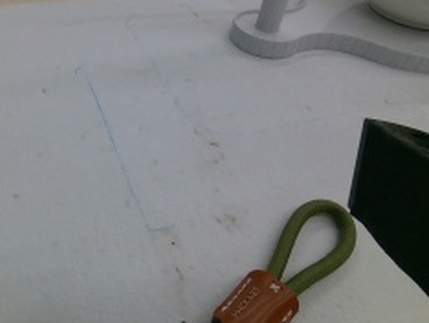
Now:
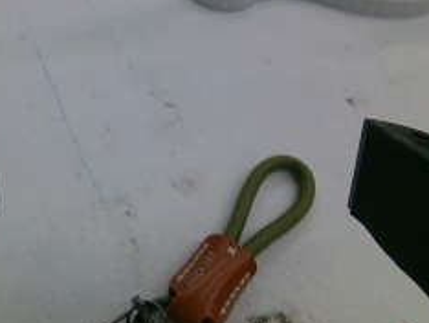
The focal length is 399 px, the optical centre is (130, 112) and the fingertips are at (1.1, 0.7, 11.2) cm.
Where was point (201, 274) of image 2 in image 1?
[245, 306]
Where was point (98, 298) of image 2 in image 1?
[143, 321]
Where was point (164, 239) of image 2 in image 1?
[207, 271]
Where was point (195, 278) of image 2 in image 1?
[239, 309]
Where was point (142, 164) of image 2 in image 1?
[187, 197]
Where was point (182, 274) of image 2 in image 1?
[226, 305]
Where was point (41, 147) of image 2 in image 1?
[92, 174]
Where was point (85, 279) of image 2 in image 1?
[131, 302]
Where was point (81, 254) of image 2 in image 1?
[128, 278]
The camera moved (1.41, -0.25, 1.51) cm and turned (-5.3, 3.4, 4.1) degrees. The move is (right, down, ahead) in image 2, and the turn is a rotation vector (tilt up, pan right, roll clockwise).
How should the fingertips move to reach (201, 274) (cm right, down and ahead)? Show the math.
Same point in image 1: (245, 306)
Lens distortion: small
Corrected for the turn = (245, 306) rotated by (5.3, -3.4, -4.1) degrees = (227, 252)
Shift in x = 227 - 201 = 26 px
Pixels from centre = 227 - 130 = 97 px
Depth = (focal length * move right - pixels from centre * move ahead) / shift = (399 * 1.41 - 97 * 1.51) / 26 = (562.59 - 146.47) / 26 = 416.12 / 26 = 16.0 cm
Right of the camera = (x - centre x) * depth / focal length = (201 - 130) * 16.0 / 399 = 2.8 cm
Down from the camera = (y - centre y) * depth / focal length = (274 - 112) * 16.0 / 399 = 6.5 cm
Offset = (right, down, depth) - fingertips = (2.8, 6.5, 16.0) - (1.1, 0.7, 11.2) = (1.7, 5.8, 4.8) cm
Between the fingers? no
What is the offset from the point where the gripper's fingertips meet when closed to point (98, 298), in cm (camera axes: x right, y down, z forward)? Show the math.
Same point in image 1: (143, 321)
Lens distortion: small
Corrected for the turn = (143, 321) rotated by (5.3, -3.4, -4.1) degrees = (132, 275)
Shift in x = 132 - 98 = 34 px
Pixels from centre = 132 - 130 = 2 px
Depth = (focal length * move right - pixels from centre * move ahead) / shift = (399 * 1.41 - 2 * 1.51) / 34 = (562.59 - 3.02) / 34 = 559.57 / 34 = 16.5 cm
Right of the camera = (x - centre x) * depth / focal length = (98 - 130) * 16.5 / 399 = -1.3 cm
Down from the camera = (y - centre y) * depth / focal length = (298 - 112) * 16.5 / 399 = 7.7 cm
Offset = (right, down, depth) - fingertips = (-1.3, 7.7, 16.5) - (1.1, 0.7, 11.2) = (-2.4, 7.0, 5.3) cm
Between the fingers? no
